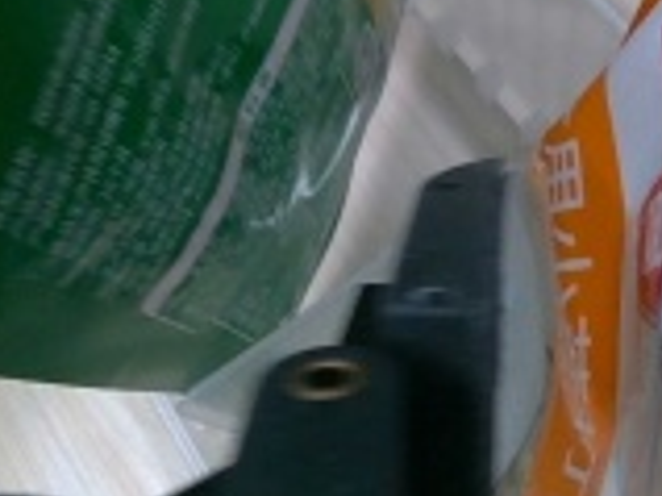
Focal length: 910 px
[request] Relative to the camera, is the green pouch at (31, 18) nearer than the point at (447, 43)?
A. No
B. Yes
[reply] B
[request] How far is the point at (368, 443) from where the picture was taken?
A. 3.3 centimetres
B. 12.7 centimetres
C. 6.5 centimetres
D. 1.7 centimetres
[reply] C
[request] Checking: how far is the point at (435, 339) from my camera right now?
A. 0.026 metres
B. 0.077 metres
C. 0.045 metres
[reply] B
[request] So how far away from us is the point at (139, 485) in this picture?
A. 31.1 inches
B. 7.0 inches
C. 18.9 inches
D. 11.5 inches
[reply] D
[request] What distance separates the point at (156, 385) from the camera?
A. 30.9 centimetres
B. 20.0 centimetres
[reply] B
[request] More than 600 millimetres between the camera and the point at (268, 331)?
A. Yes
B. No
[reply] B
